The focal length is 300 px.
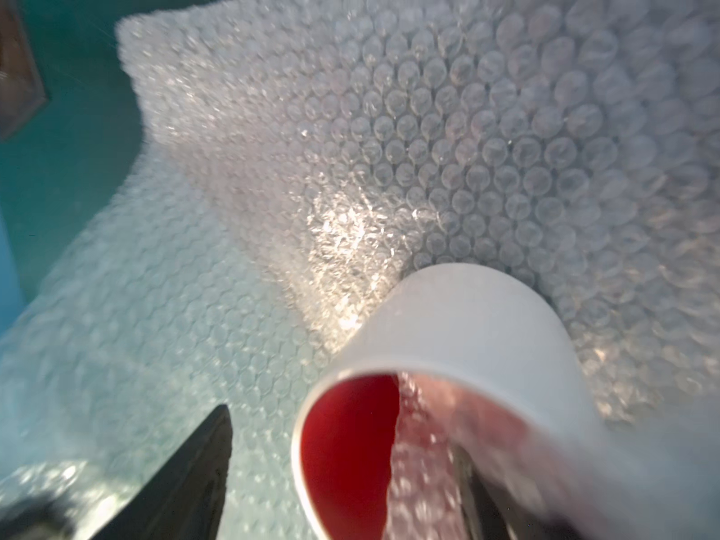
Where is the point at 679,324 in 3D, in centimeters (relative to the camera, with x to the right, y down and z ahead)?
(11.2, 1.8, 11.9)

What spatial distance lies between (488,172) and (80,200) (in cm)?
33.1

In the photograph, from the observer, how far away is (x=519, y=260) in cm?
13.2

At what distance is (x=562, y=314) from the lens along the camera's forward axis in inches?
5.15

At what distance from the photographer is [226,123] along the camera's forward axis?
159 mm

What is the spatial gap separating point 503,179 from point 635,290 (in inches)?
2.34

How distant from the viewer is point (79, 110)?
0.220 metres

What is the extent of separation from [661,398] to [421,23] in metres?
0.162

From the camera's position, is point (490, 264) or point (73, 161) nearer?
point (490, 264)

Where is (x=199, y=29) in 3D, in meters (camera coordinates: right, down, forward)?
(-0.086, -0.119, 0.150)

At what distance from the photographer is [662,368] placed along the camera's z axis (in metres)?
0.124

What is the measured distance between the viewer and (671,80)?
0.102m

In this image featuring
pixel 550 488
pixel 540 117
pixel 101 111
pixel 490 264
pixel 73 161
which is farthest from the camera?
pixel 73 161

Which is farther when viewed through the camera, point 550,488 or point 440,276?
point 440,276

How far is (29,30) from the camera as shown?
0.221 metres

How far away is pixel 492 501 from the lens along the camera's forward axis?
0.082 metres

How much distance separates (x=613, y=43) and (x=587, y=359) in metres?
0.106
